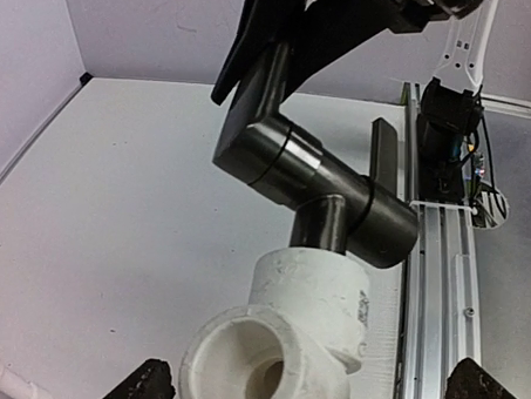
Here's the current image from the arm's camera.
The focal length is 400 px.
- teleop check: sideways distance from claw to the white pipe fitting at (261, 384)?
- left 0.015 meters
